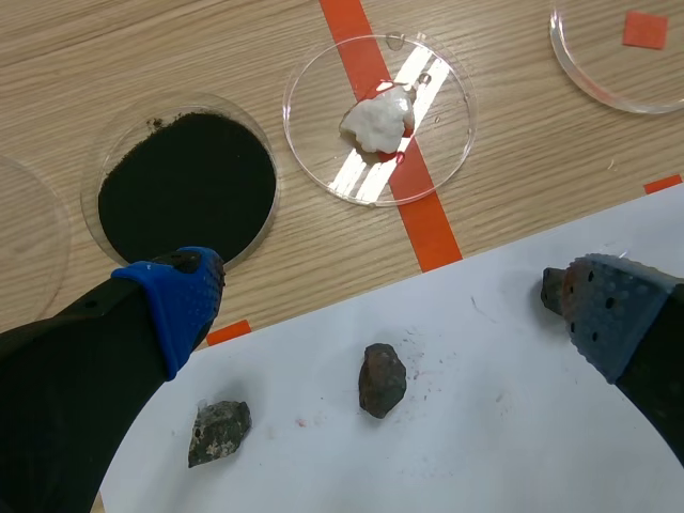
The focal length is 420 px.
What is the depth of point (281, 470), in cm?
17.7
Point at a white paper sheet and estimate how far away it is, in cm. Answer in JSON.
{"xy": [507, 424], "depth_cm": 18.1}
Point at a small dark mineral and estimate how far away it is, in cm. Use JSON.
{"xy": [383, 371], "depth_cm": 16.4}
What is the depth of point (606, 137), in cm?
20.4
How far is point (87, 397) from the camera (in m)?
0.070
